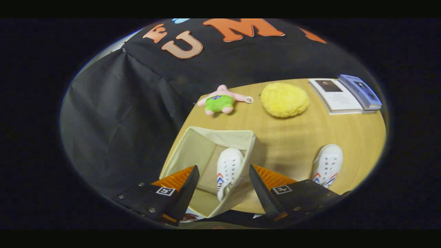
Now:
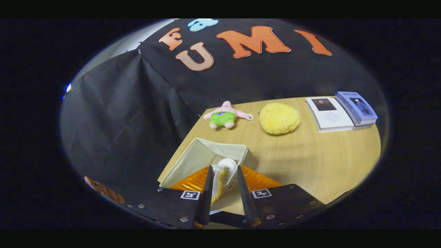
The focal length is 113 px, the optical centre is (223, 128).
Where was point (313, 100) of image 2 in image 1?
[317, 81]
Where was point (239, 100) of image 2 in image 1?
[235, 83]
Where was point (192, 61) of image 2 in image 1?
[179, 49]
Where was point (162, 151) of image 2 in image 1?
[161, 146]
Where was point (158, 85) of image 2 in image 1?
[147, 78]
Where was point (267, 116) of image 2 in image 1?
[271, 97]
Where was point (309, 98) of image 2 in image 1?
[312, 79]
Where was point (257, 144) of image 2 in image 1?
[262, 129]
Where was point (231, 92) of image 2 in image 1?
[225, 76]
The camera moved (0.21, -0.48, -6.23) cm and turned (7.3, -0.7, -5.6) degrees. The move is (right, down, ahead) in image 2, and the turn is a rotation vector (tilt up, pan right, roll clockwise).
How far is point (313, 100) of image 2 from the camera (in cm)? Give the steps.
Same point in image 1: (317, 81)
Lens distortion: too large to triangulate
Depth ≈ 42.2 cm
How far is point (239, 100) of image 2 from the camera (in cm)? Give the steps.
Same point in image 1: (235, 83)
Lens distortion: too large to triangulate
Depth ≈ 79.8 cm
